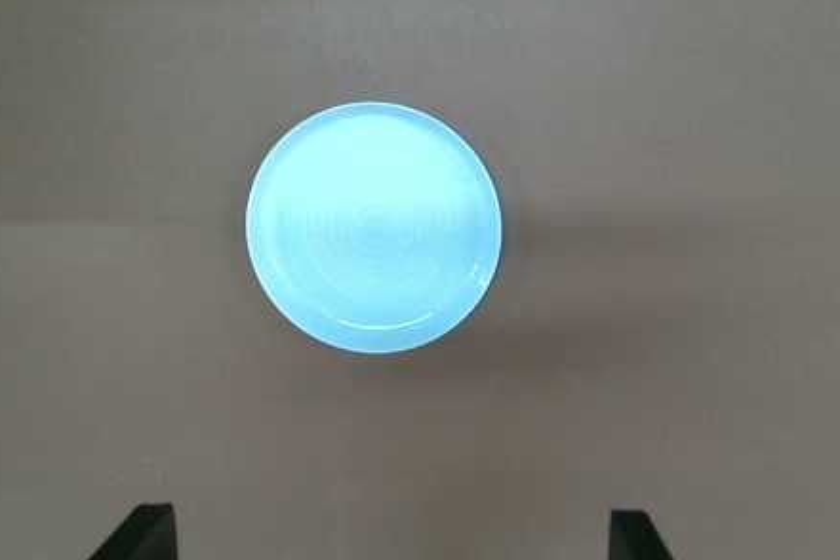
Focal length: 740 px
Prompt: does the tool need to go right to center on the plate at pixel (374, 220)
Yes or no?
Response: no

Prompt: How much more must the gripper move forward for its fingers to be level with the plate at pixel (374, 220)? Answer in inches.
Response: 15.6

